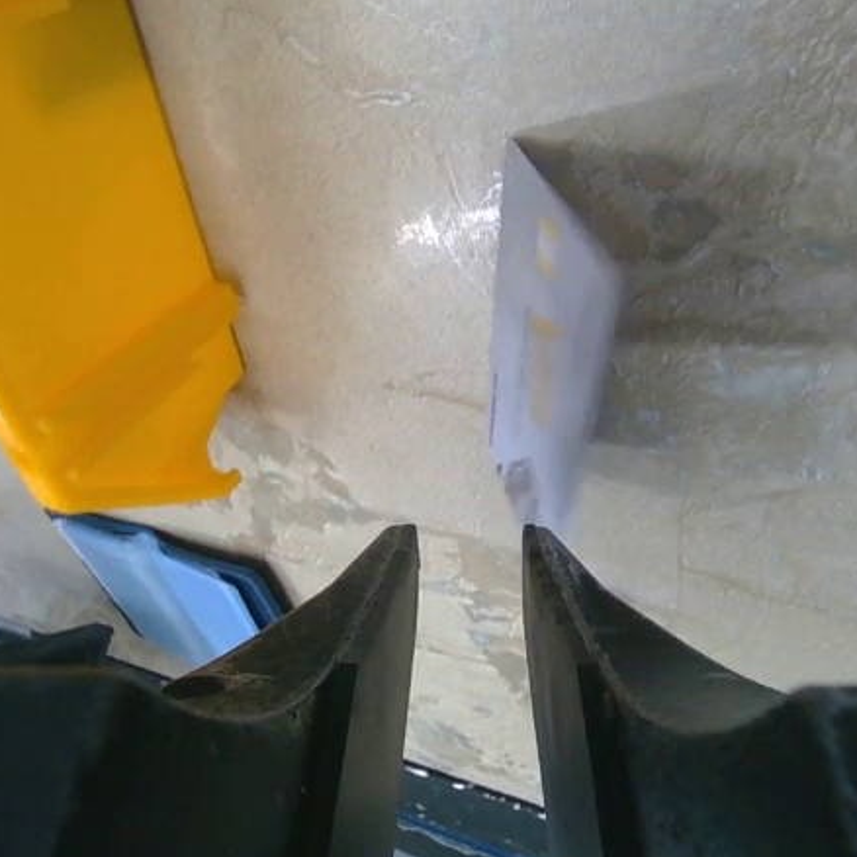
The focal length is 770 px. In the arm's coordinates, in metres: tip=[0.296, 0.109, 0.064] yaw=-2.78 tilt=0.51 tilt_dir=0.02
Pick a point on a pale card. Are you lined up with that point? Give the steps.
Pale card: at (546, 349)
Going straight down, the gripper lands at: (567, 401)
Offset right in the image ≈ -0.006 m
Offset up in the image ≈ 0.013 m
Image right, in the arm's axes = (cos(yaw), sin(yaw)) = (cos(-2.78), sin(-2.78)) = (-0.935, -0.354)
Image up, in the arm's axes = (-sin(yaw), cos(yaw)) = (0.354, -0.935)
Move = offset right × image right + offset up × image up = -0.006 × (-0.935, -0.354) + 0.013 × (0.354, -0.935) = (0.010, -0.010) m
New position = tip + move = (0.296, 0.109) + (0.010, -0.010) = (0.306, 0.099) m
Length of the move = √(0.010² + (-0.010)²) = 0.014 m
Lined up (within 0.02 m)? 0.014 < 0.02, so yes
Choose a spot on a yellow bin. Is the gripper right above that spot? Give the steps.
Yellow bin: at (26, 222)
Going straight down, the gripper lands at: (567, 401)
Offset right in the image ≈ -0.103 m
Offset up in the image ≈ 0.043 m
Image right, in the arm's axes = (cos(yaw), sin(yaw)) = (cos(-2.78), sin(-2.78)) = (-0.935, -0.354)
Image up, in the arm's axes = (-sin(yaw), cos(yaw)) = (0.354, -0.935)
Move = offset right × image right + offset up × image up = -0.103 × (-0.935, -0.354) + 0.043 × (0.354, -0.935) = (0.112, -0.004) m
New position = tip + move = (0.296, 0.109) + (0.112, -0.004) = (0.408, 0.105) m
Length of the move = √(0.112² + (-0.004)²) = 0.112 m
Lined up (within 0.02 m)? 0.112 ≥ 0.02, so no
